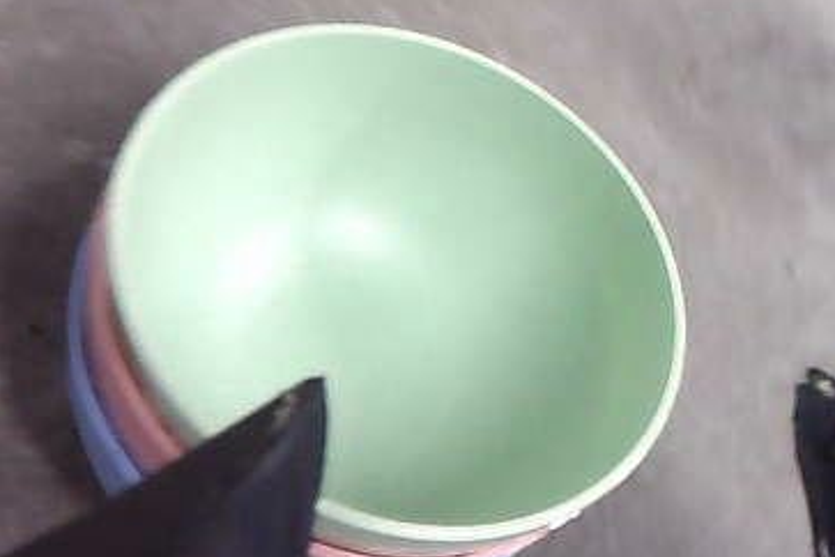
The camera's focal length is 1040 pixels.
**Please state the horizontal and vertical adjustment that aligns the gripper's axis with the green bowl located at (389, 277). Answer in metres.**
0.060 metres to the left, 0.080 metres down

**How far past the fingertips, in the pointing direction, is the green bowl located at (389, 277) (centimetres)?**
21.3 centimetres

